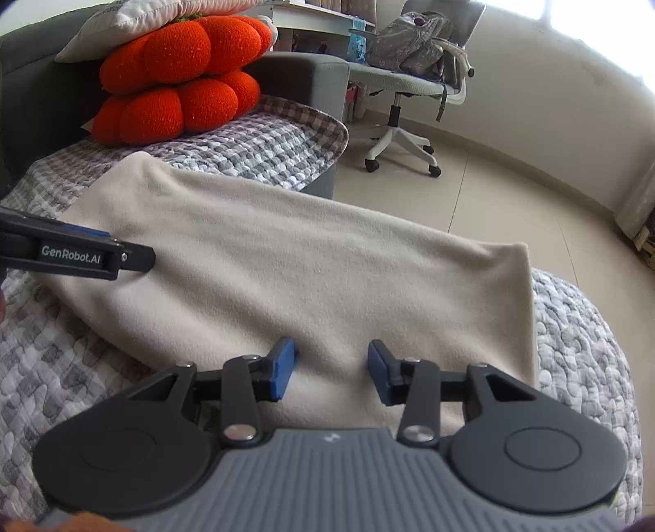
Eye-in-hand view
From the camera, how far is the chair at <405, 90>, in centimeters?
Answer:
107.5 centimeters, roughly.
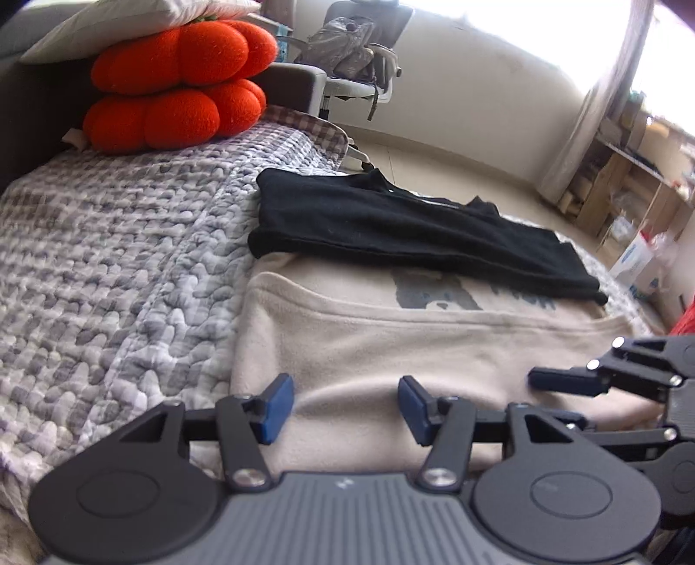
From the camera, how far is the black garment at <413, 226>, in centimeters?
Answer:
29.0 centimeters, roughly.
